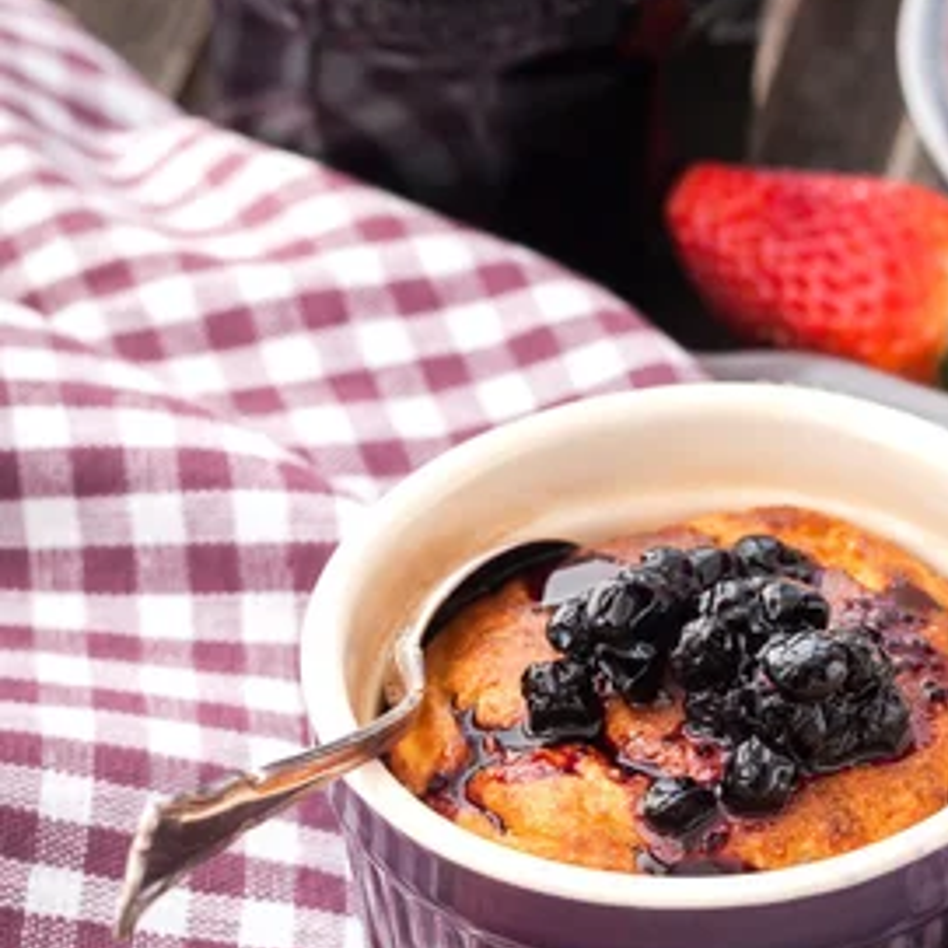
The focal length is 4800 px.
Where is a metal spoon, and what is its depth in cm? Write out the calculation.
Pixel: (313, 767)
Opposite edges: (117, 911), (571, 543)
Span in the image = sqrt((571 - 117)**2 + (911 - 543)**2) = 584 px
Actual span ~ 6.3 cm
Distance = focal length * actual span / span in the image = 4800 * 6.3 / 584 = 51.8 cm
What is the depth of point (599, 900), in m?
0.518
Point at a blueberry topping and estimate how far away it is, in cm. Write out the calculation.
Pixel: (722, 669)
Opposite edges: (550, 631), (907, 715)
Span in the image = sqrt((907 - 550)**2 + (715 - 631)**2) = 367 px
Actual span ~ 4.1 cm
Distance = focal length * actual span / span in the image = 4800 * 4.1 / 367 = 53.6 cm
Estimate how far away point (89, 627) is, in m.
0.608
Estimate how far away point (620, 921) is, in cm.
52.0
